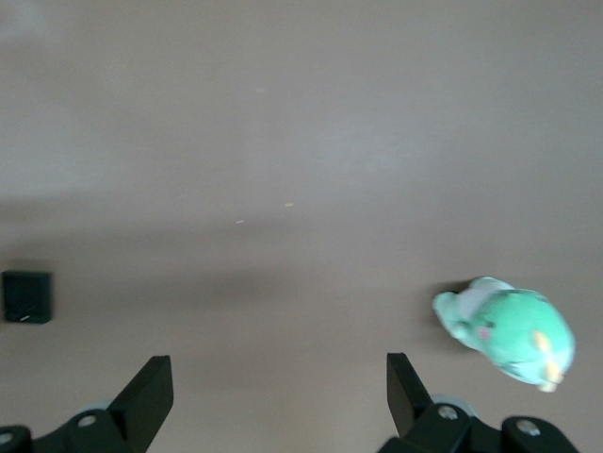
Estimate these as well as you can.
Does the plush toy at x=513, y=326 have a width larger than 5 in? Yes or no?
No
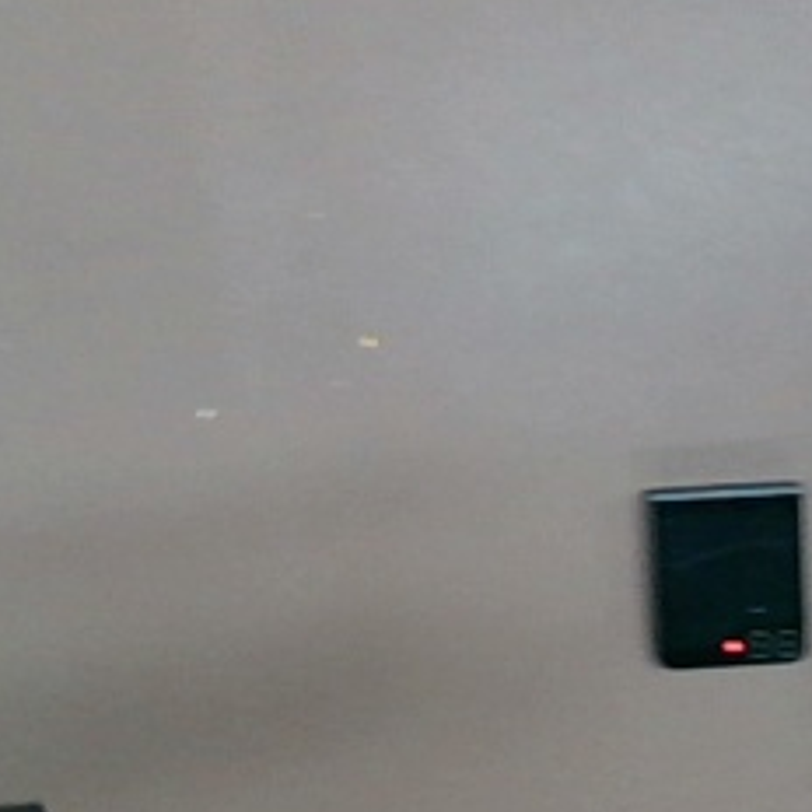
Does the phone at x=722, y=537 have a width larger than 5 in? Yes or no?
No
